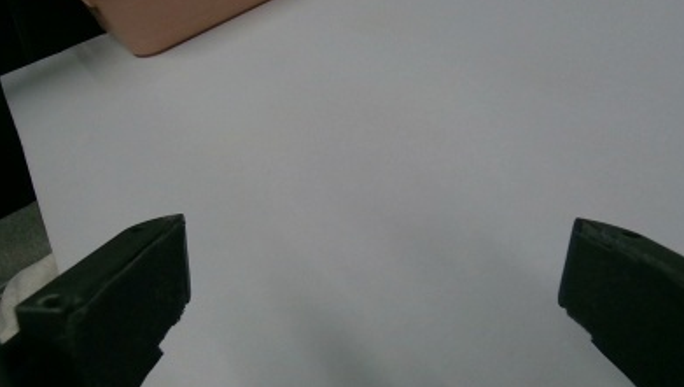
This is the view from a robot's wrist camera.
**From where the camera stands, is the surface at (125, 74) or the surface at (646, 379) closer?**
The surface at (646, 379).

**camera to the surface at (312, 359) distance pls**
15.5cm.

**how far away is the surface at (361, 209) from the camera in this shot**
20.6cm.

**how far away is the surface at (168, 72) from the camera in this shot**
37.4cm.

**How much is the distance from the surface at (385, 347) to the surface at (312, 359)?**
3.1cm.

**Of the surface at (14, 253) and the surface at (385, 347), which sits deeper in the scene?**
The surface at (14, 253).

